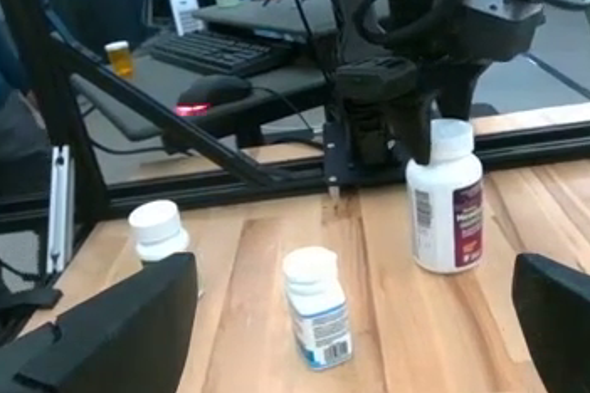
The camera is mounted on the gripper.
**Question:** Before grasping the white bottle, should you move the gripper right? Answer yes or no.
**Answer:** Yes

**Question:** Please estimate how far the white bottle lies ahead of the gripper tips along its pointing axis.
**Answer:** The white bottle is 32.7 cm ahead.

